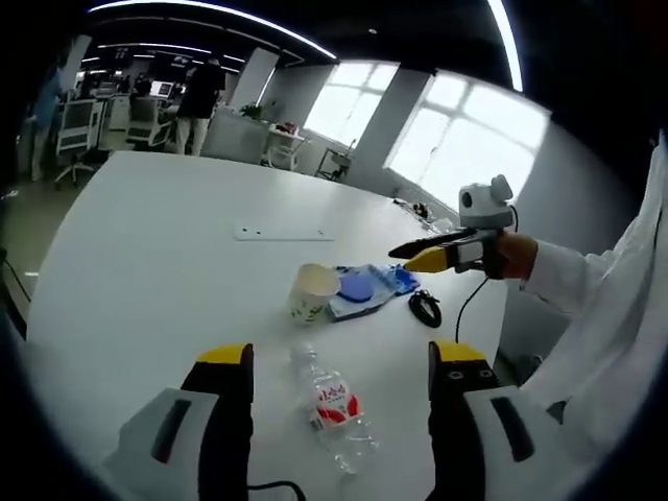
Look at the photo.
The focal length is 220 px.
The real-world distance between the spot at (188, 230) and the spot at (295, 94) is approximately 19ft.
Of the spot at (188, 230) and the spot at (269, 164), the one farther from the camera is the spot at (269, 164).
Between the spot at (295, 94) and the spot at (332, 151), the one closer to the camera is the spot at (332, 151).
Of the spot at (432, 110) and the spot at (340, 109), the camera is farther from the spot at (340, 109).
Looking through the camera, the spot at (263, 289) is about 1ft away.
